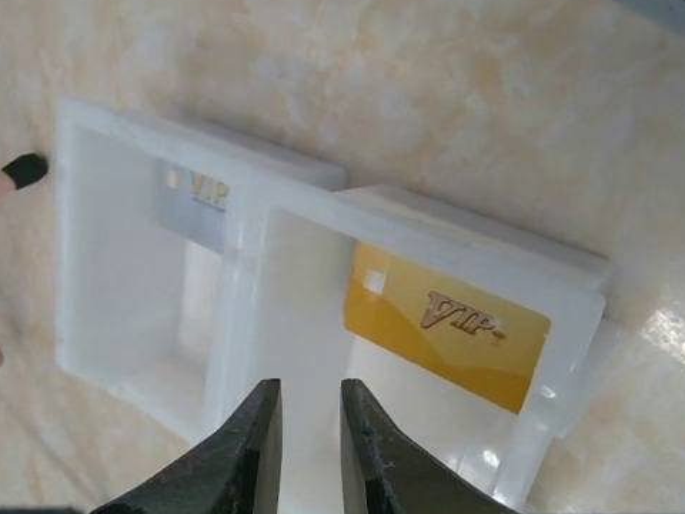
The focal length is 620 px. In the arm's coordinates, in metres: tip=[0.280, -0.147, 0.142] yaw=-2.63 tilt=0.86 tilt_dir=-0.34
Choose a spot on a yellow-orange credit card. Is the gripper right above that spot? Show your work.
Yellow-orange credit card: pixel (458, 330)
Spot straight below the gripper: (482, 303)
Offset right in the image ≈ -0.010 m
Offset up in the image ≈ -0.013 m
Image right, in the arm's axes = (cos(yaw), sin(yaw)) = (cos(-2.63), sin(-2.63)) = (-0.872, -0.490)
Image up, in the arm's axes = (-sin(yaw), cos(yaw)) = (0.490, -0.872)
Move = offset right · image right + offset up · image up = -0.010 · (-0.872, -0.490) + (-0.013) · (0.490, -0.872) = (0.002, 0.016) m
New position = tip + move = (0.280, -0.147) + (0.002, 0.016) = (0.282, -0.131) m
Distance to move = √(0.002² + 0.016²) = 0.016 m
Lined up (within 0.02 m)? 0.016 < 0.02, so yes
